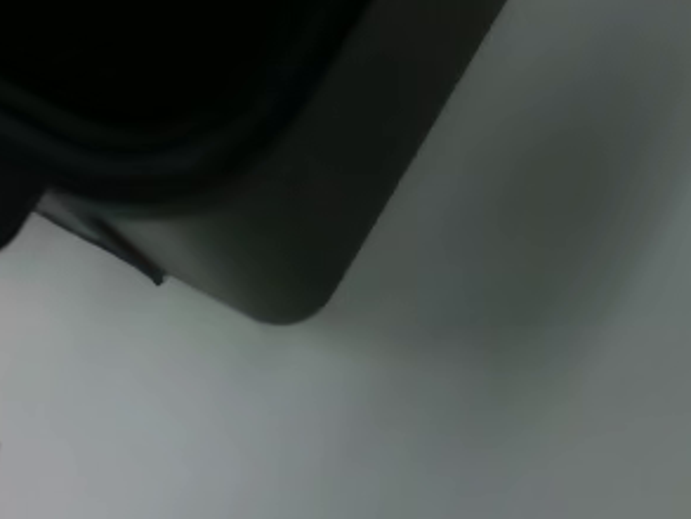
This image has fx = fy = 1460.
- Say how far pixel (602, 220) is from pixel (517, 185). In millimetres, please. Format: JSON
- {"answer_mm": 14}
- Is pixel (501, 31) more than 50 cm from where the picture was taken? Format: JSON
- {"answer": false}
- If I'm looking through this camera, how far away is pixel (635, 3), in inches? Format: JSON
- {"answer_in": 9.5}
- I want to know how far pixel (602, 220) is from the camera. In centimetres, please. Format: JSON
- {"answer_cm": 23.4}
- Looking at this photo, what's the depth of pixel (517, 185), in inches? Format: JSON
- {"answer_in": 9.3}
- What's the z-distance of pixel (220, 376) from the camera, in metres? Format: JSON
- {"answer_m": 0.234}
